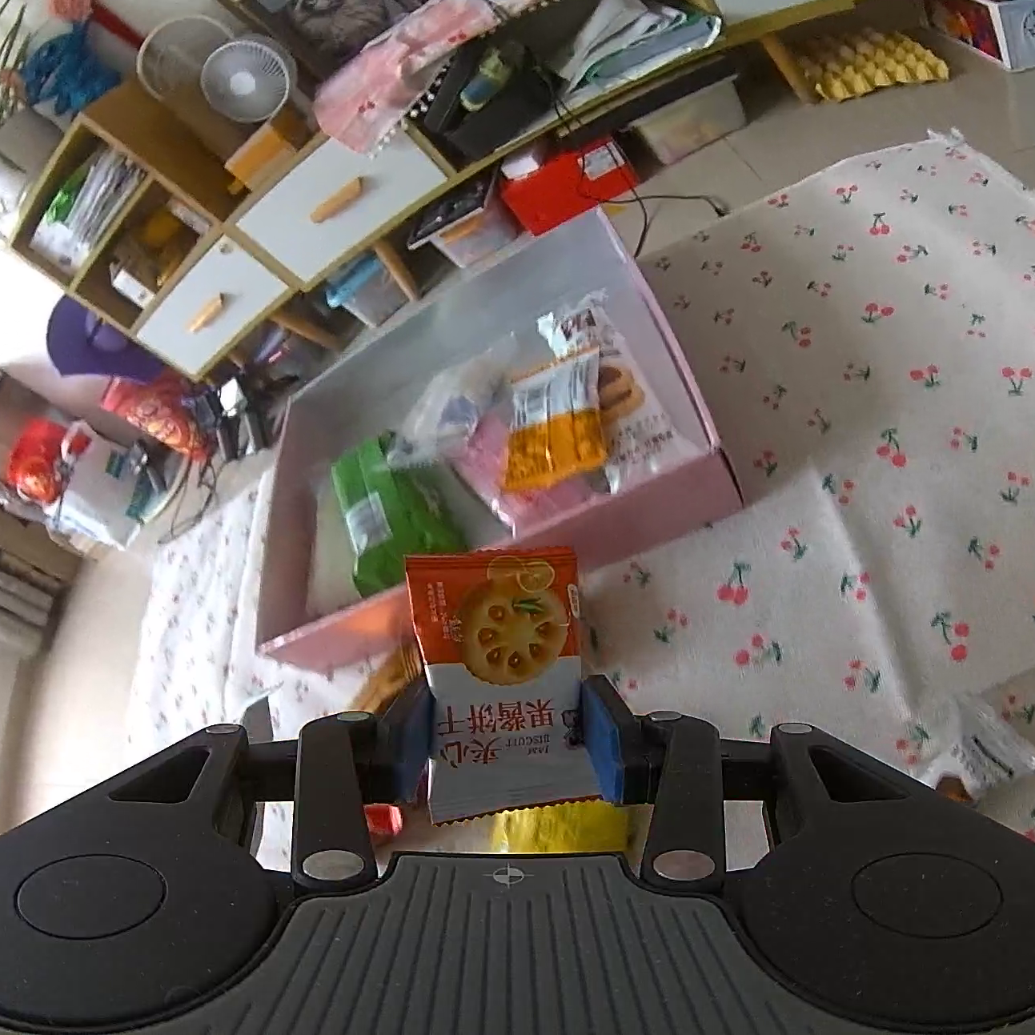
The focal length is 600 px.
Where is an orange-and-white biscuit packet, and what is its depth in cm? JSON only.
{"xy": [497, 617], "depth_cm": 13.2}
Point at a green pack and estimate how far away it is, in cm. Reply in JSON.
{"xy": [395, 512], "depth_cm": 27.8}
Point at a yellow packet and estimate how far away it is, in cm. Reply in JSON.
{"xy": [555, 436], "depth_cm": 25.4}
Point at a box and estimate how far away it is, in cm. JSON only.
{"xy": [363, 397], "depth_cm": 40.2}
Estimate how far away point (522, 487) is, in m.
0.26
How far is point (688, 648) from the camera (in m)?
0.22
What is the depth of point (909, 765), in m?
0.16
